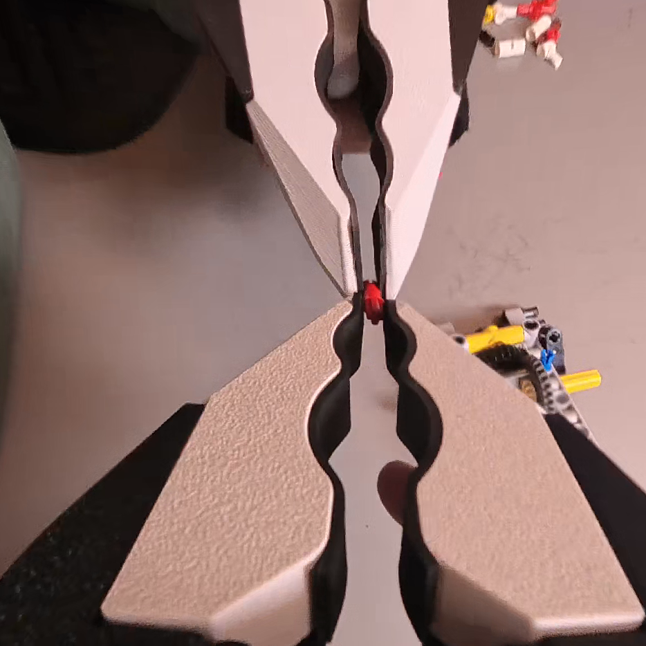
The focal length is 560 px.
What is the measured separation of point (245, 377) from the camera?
0.343 feet

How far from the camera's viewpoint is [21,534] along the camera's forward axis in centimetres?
21.7

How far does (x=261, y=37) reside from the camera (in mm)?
168

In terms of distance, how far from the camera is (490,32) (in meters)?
0.344

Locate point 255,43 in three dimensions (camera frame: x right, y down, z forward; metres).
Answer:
(-0.017, -0.079, 0.168)

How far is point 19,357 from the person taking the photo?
254 millimetres

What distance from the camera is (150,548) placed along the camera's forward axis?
0.072 metres

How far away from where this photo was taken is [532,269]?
26.0 cm

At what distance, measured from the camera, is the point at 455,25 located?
170mm

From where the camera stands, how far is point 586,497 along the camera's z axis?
74 millimetres
